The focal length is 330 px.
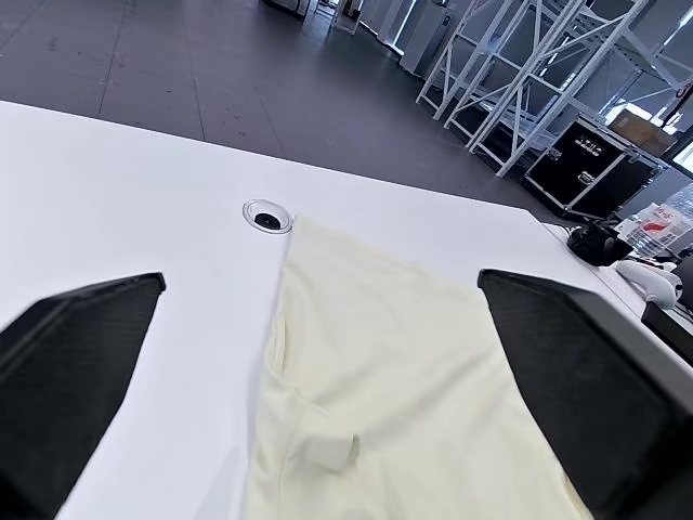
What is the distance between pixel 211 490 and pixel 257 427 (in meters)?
0.043

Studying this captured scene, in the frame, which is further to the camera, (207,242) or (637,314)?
(637,314)

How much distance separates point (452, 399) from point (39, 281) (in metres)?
0.350

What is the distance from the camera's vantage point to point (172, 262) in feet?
0.967

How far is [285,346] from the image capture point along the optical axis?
280 mm

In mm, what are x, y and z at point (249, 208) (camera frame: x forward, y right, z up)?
(391, -115, 79)

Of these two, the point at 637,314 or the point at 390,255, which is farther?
the point at 637,314

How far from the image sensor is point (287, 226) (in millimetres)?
395

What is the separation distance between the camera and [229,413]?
226 millimetres

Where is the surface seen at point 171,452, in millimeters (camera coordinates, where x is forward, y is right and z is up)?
(199, -105, -107)

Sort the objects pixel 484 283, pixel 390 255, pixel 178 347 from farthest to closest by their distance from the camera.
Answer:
pixel 390 255, pixel 178 347, pixel 484 283

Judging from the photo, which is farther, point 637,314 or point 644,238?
point 644,238

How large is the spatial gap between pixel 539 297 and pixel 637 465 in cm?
3.3

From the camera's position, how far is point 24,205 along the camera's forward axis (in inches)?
10.73

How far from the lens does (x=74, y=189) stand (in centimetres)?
30.6

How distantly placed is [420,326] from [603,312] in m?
0.315

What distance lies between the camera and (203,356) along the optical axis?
0.809 feet

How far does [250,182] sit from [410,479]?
37.2cm

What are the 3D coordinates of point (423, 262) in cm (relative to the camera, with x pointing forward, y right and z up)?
(46.6, 11.1, 1.8)

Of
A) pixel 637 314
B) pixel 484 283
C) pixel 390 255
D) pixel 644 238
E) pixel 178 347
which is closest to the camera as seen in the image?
pixel 484 283

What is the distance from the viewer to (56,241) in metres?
0.263

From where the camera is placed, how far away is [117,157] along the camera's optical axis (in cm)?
36.0

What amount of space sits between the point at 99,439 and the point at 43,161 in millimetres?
369
